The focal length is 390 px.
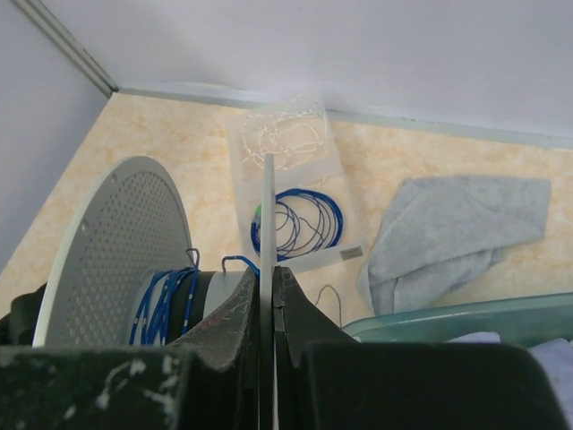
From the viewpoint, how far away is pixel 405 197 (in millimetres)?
541

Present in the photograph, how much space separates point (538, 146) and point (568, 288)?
0.209 m

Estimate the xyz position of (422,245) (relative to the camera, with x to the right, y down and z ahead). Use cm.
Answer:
(17.4, 3.9, 49.9)

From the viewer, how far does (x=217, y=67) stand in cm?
73.4

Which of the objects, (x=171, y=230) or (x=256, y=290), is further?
(x=171, y=230)

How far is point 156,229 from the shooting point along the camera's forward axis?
0.189 m

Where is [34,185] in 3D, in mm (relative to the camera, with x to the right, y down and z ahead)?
(-547, -63, 827)

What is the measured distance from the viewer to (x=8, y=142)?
2.505 ft

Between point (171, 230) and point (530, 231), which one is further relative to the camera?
point (530, 231)

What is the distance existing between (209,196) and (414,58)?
0.395m

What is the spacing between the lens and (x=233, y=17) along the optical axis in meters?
0.603

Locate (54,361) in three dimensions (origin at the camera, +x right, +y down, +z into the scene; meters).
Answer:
(-0.020, 0.012, 0.032)

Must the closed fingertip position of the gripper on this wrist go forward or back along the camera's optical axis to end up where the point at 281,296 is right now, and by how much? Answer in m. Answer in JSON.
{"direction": "back", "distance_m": 0.042}

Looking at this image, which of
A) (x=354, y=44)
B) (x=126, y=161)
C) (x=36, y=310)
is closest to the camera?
(x=126, y=161)

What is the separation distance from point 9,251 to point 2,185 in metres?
0.143

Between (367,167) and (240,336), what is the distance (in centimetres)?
56.9

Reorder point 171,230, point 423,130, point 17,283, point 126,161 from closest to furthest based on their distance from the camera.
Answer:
point 126,161 < point 171,230 < point 423,130 < point 17,283

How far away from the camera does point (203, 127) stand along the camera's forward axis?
76.4cm

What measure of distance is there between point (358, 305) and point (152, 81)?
670 millimetres

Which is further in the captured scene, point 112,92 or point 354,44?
point 112,92

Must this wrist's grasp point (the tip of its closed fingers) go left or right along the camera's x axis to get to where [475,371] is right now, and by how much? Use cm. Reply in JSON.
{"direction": "right", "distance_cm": 2.2}

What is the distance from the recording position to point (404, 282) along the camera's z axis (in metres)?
0.501

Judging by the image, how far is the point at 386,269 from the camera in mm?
521

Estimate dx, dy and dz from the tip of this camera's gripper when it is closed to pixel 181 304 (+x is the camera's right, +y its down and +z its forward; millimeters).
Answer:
(-41, 18, 23)

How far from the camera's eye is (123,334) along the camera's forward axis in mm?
159

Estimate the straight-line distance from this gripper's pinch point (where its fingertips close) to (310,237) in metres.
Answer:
0.445

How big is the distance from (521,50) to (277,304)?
52.8 centimetres
